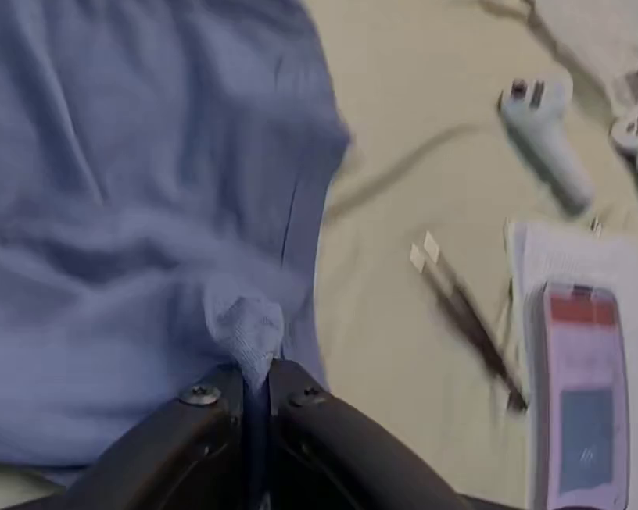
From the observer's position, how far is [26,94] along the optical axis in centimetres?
21.9

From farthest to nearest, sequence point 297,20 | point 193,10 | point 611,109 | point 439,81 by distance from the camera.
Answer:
point 611,109 > point 439,81 > point 297,20 > point 193,10

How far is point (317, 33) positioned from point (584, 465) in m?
0.359

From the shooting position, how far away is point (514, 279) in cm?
28.1

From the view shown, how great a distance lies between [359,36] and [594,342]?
308 mm

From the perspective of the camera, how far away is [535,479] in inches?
8.85

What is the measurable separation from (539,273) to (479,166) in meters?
0.093

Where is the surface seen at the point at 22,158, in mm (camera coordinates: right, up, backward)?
(-166, 49, -207)

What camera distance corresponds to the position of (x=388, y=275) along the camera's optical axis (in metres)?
0.255

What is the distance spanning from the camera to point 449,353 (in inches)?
9.62

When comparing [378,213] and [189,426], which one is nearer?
[189,426]

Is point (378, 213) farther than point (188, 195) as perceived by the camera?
Yes

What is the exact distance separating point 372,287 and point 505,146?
19.2 centimetres

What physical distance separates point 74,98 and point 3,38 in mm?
89

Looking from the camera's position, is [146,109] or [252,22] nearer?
[146,109]

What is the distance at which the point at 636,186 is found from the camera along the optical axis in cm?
39.8

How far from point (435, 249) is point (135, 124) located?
19.6 cm

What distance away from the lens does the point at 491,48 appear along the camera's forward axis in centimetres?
42.2

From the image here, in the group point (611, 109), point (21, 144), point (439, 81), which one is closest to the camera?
point (21, 144)

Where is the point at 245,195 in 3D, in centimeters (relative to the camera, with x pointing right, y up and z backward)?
(-3.9, 3.1, -23.1)

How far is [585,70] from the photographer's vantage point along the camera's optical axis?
1.504ft

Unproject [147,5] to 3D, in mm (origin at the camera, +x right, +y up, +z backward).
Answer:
(-126, 183, -274)

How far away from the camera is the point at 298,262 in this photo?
9.08 inches
